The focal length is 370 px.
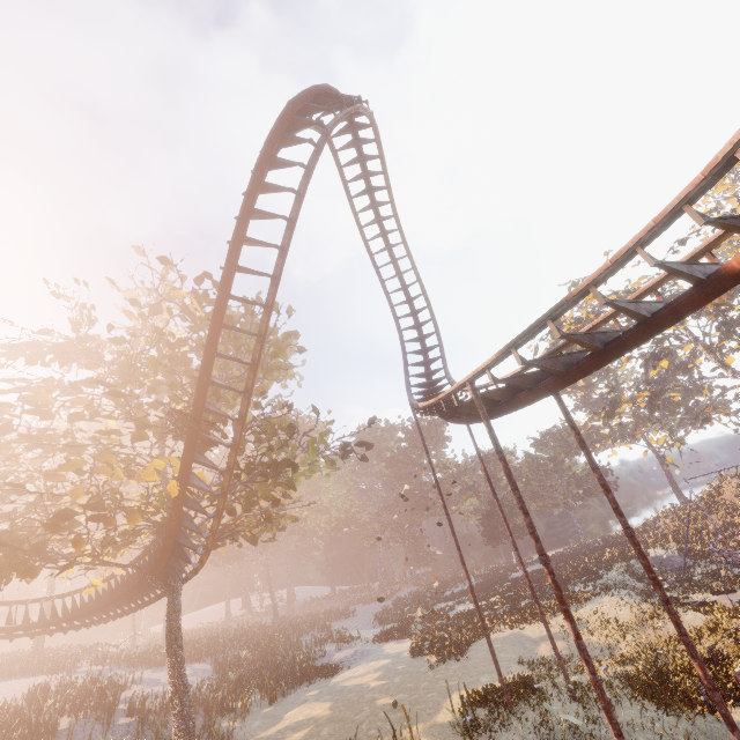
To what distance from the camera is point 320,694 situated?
20109mm

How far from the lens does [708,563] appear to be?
28719mm

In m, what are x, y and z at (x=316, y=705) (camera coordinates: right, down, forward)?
(-2.69, 16.78, 18.48)

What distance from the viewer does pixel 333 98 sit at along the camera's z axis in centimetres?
1266

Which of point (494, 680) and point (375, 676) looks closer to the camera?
point (494, 680)

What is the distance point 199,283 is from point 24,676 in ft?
124

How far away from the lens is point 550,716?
11289 millimetres

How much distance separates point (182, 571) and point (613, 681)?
53.3 ft

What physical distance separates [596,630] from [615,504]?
16.7 metres

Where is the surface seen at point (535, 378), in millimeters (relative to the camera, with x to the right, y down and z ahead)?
(3822, 200, 8523)

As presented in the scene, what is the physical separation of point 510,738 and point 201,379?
14.1 m

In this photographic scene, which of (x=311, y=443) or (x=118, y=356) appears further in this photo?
(x=311, y=443)

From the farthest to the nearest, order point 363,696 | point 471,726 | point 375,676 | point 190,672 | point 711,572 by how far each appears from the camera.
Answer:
point 190,672, point 711,572, point 375,676, point 363,696, point 471,726

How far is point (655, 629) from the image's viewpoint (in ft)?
58.5

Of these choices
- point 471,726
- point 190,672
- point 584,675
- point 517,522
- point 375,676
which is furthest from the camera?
point 517,522

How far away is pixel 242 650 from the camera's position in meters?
36.1

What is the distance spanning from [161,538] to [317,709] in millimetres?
11415

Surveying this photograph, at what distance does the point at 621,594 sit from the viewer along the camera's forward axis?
22547 mm

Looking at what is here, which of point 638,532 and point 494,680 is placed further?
point 638,532

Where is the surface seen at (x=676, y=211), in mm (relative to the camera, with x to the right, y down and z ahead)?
(4129, -2138, 4977)

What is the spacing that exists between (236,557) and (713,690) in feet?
176

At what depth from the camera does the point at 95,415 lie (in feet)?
41.0

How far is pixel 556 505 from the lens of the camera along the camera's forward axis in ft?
214
